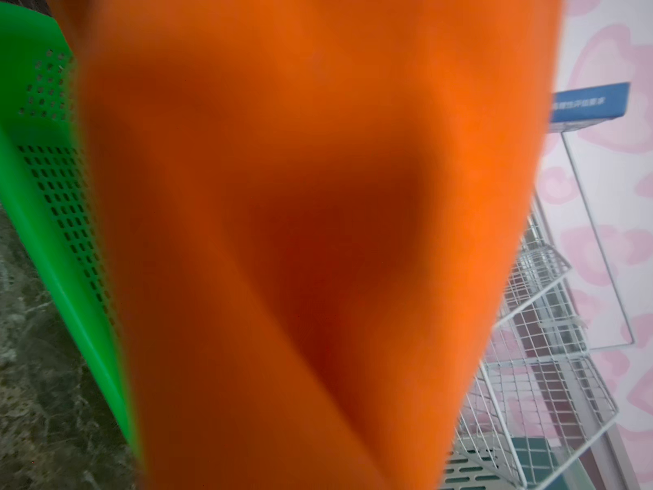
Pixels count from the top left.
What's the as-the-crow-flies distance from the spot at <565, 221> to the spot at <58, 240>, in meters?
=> About 0.481m.
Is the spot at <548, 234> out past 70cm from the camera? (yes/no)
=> No
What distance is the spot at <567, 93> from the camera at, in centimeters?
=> Roughly 15.2cm from the viewpoint.
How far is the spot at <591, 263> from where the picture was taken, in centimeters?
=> Depth: 32.0cm.
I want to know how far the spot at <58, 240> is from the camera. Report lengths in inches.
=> 6.9in from the camera.
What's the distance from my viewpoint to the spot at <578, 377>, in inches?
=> Depth: 12.1in.
